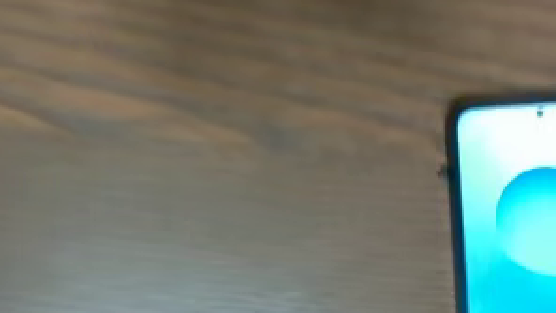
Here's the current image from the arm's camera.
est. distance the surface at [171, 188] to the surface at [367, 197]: 3.4 inches
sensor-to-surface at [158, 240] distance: 10.3 inches
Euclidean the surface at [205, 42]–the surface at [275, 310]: 4.8 inches
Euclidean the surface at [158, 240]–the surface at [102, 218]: 1.0 inches
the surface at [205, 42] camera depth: 10.5 inches
